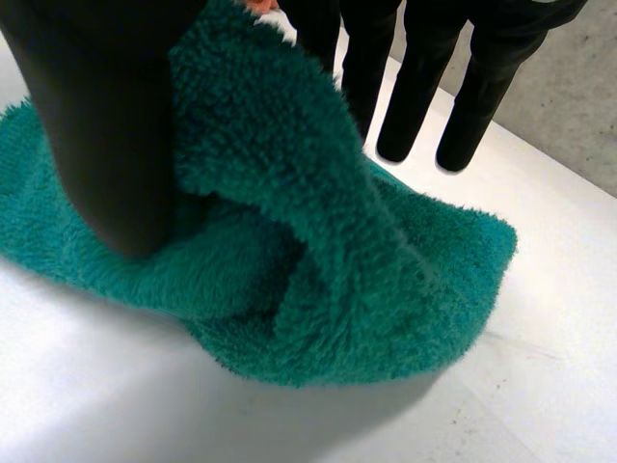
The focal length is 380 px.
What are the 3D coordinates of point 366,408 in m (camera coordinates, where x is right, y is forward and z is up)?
(0.024, 0.148, -0.070)

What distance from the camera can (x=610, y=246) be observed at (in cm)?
37.6

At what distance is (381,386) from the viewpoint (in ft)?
0.517

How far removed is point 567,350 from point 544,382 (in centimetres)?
4.2

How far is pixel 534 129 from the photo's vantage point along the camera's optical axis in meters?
0.596

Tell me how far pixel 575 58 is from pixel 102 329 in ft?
2.209

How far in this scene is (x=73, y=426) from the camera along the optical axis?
114 mm

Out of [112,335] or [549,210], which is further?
[549,210]

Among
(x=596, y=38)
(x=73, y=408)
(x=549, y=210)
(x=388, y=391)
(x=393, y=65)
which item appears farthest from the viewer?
(x=393, y=65)

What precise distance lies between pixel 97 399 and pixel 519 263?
0.275 m

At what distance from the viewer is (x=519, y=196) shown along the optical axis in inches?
15.18

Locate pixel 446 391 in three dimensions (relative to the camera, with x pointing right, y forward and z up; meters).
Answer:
(0.063, 0.167, -0.072)

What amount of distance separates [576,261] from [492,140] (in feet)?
0.834

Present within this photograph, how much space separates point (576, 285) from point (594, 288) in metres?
0.020

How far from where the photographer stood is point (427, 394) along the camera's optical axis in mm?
162

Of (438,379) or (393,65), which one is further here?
(393,65)

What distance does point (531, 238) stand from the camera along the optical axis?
319 millimetres

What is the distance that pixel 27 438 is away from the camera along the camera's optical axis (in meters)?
0.109

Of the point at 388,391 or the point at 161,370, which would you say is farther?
the point at 388,391

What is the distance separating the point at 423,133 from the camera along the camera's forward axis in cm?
42.3

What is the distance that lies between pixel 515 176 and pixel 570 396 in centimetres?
30.2

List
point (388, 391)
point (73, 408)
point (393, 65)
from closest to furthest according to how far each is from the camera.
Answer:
point (73, 408), point (388, 391), point (393, 65)

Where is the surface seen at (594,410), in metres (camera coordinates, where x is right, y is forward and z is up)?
(0.146, 0.190, -0.092)
